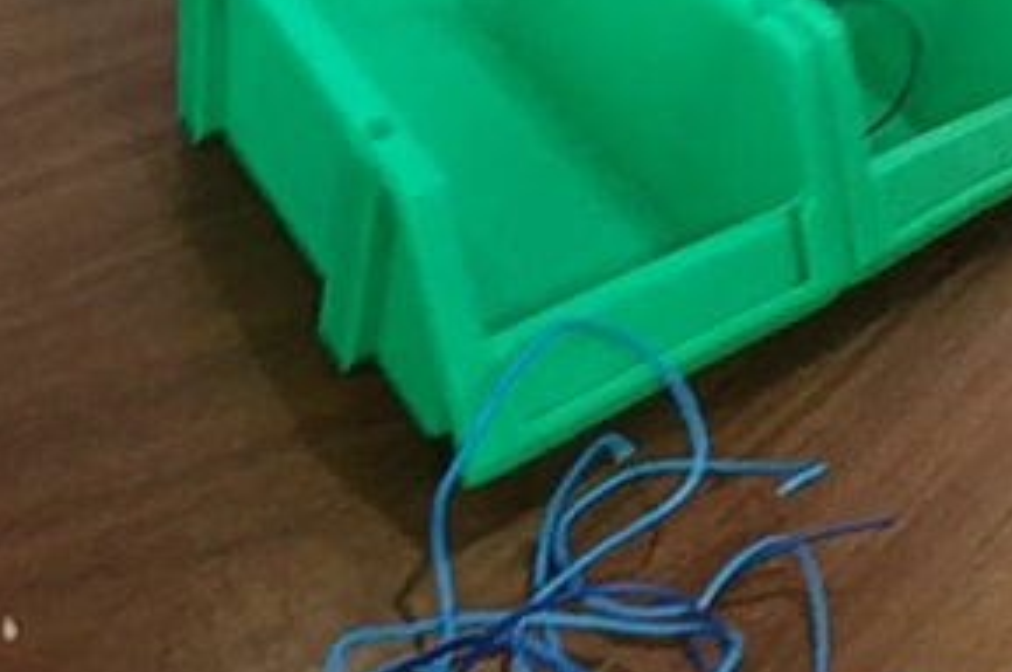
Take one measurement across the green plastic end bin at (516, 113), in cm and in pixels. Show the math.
Physical span ≈ 15.2 cm
Opposite edges: (240, 154), (812, 55)
Span in the image = √((812 - 240)² + (154 - 55)²) = 581 px
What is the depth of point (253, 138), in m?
0.313
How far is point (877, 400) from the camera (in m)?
0.299
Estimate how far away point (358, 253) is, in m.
0.254
